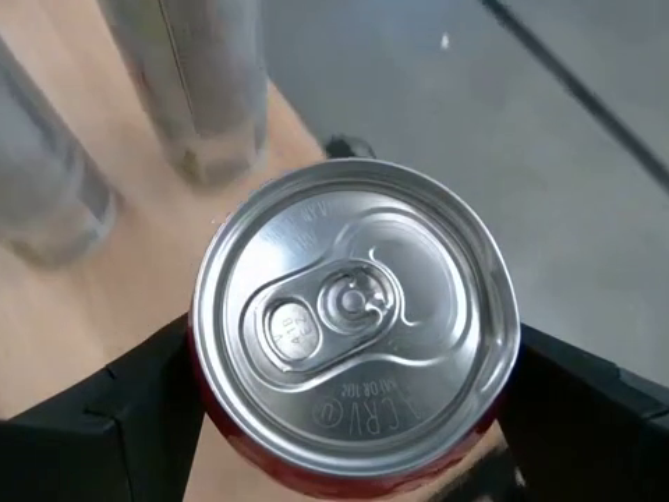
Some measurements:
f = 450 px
**what is distance between the point at column 576, row 35 and the lid at column 356, row 328
A: 2.1 meters B: 1.2 meters**
A: 2.1 meters

**What depth would a depth sensor at the camera report for the point at column 583, row 262?
A: 2.8 meters B: 1.4 meters C: 0.7 meters D: 0.4 meters**
B: 1.4 meters

**depth of the point at column 350, row 20
A: 1.0 meters B: 1.6 meters**
B: 1.6 meters

**Find the distance between the point at column 577, row 204 and the camera.
A: 2.4 meters B: 0.9 meters C: 1.5 meters D: 0.6 meters**
C: 1.5 meters

